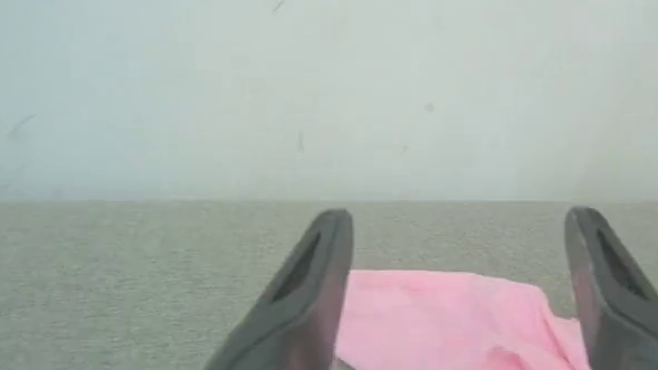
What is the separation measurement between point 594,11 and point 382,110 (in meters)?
0.248

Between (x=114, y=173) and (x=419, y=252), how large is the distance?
30.6 centimetres

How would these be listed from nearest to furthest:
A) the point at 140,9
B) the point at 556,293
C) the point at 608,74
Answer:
the point at 556,293, the point at 140,9, the point at 608,74

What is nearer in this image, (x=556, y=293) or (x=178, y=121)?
(x=556, y=293)

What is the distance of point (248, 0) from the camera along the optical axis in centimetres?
49.2

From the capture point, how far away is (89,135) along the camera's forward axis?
0.541 metres

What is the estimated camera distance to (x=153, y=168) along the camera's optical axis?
56.3 centimetres

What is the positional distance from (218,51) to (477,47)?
24.1cm

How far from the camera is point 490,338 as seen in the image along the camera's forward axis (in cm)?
28.1

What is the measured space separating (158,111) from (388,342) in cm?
33.5

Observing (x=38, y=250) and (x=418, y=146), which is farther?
(x=418, y=146)

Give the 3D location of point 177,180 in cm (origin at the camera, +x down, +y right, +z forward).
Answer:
(-0.4, -13.8, 57.2)

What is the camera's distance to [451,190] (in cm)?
62.1

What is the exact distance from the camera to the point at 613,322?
72 mm

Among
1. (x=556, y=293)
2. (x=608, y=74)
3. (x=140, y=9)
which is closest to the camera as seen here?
(x=556, y=293)

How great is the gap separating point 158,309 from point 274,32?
274 millimetres

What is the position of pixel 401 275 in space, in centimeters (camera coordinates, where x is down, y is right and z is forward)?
(5.6, 4.3, 33.9)

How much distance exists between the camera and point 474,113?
0.573 metres

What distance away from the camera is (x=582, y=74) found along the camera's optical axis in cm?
56.4

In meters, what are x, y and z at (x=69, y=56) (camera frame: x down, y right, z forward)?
(-0.105, -0.205, 0.503)

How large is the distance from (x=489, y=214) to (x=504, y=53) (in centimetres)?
18.2

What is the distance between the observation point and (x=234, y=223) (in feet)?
1.383

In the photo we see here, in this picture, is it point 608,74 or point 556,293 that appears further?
point 608,74
